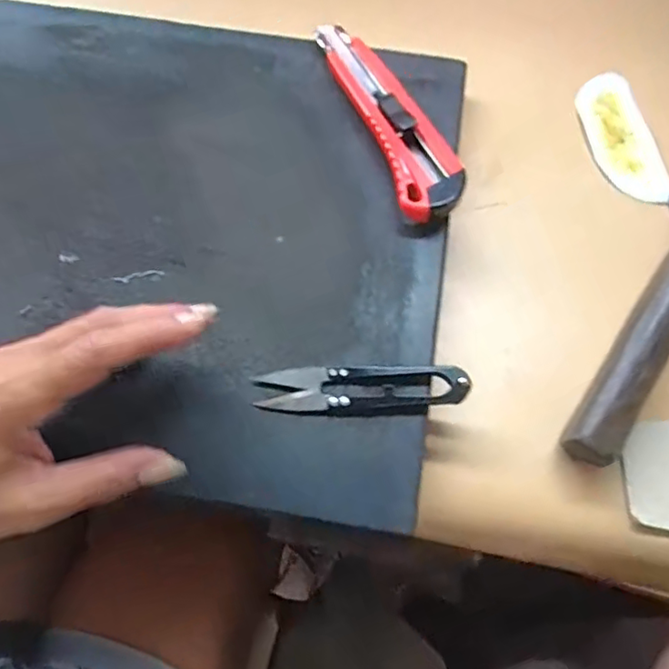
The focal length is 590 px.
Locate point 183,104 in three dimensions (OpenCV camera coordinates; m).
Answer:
(-0.092, -0.139, 0.355)

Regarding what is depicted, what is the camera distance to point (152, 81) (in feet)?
1.198

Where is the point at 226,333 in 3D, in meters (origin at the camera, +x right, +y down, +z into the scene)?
(-0.053, -0.001, 0.291)

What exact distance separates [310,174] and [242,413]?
140 mm

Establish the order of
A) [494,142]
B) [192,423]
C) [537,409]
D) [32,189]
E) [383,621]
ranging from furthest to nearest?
[383,621] → [494,142] → [32,189] → [537,409] → [192,423]

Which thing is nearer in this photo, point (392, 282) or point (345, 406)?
point (345, 406)

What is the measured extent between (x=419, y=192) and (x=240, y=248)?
10.0cm

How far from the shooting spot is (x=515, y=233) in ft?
1.150

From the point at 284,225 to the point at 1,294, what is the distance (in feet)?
0.491

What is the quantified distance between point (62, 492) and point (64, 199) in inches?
7.09

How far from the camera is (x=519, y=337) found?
1.058 ft

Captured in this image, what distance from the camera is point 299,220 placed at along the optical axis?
320 millimetres

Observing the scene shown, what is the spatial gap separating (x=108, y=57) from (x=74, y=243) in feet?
0.454

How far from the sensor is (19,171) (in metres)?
0.335

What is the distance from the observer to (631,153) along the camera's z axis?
1.205ft

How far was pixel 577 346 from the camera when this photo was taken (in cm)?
32.2

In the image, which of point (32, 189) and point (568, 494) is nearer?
point (568, 494)

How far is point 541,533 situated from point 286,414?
13.4 cm

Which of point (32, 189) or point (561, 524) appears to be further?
point (32, 189)

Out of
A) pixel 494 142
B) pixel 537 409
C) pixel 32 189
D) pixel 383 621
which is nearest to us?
pixel 537 409

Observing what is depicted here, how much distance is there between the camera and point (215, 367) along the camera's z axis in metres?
0.284

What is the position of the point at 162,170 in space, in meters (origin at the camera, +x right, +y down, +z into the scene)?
(-0.098, -0.094, 0.335)

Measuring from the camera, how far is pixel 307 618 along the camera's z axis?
1.014 m
